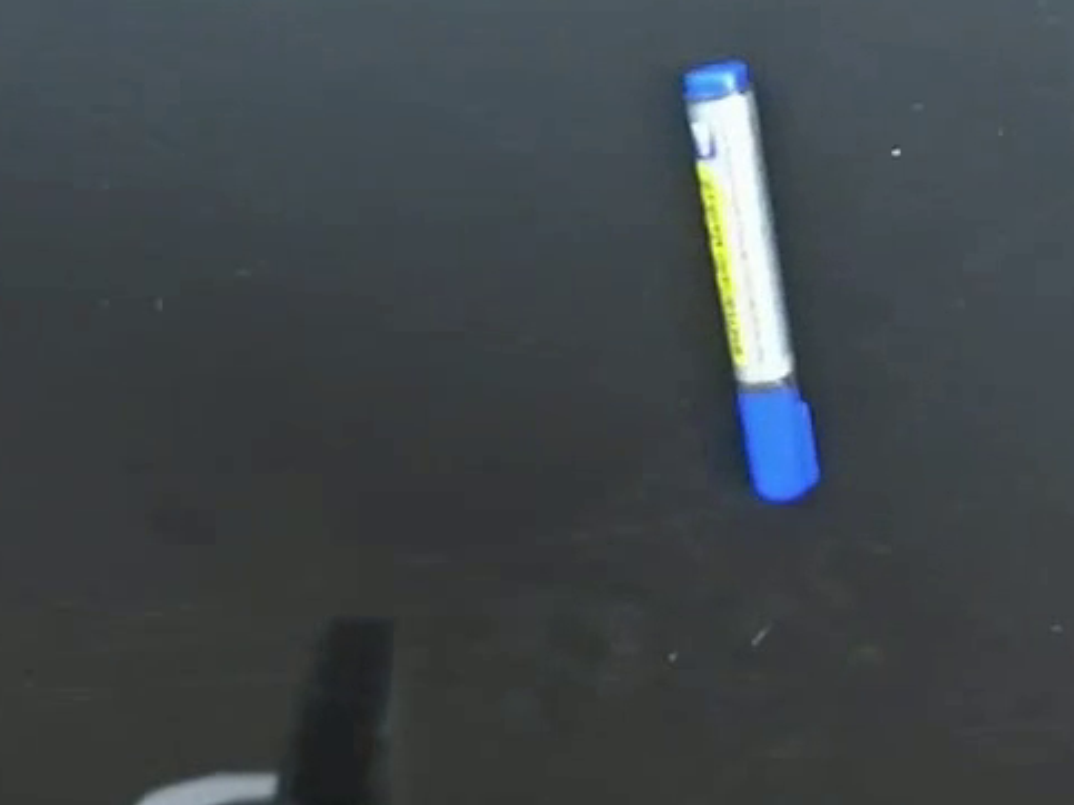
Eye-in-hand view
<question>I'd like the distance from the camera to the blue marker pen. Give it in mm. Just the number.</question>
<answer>477</answer>
